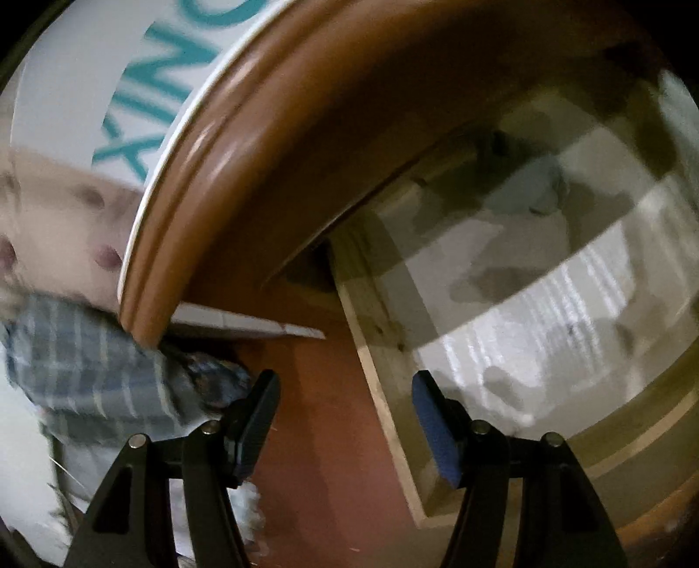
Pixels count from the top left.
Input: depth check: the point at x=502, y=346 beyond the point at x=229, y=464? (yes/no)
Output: yes
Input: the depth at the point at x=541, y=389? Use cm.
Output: 14.4
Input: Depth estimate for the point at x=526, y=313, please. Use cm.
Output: 16.2
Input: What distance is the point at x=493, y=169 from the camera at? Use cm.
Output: 18.9
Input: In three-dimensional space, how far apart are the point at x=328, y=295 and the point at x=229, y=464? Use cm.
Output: 15.5
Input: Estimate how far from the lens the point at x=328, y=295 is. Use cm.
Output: 20.7
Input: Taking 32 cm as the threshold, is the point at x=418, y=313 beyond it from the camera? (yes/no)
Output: no
